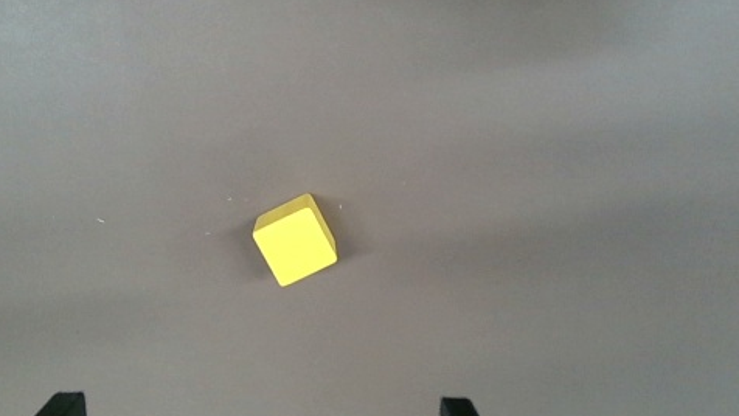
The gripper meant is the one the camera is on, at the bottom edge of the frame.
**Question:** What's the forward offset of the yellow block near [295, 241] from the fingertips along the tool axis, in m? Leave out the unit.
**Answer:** 0.291

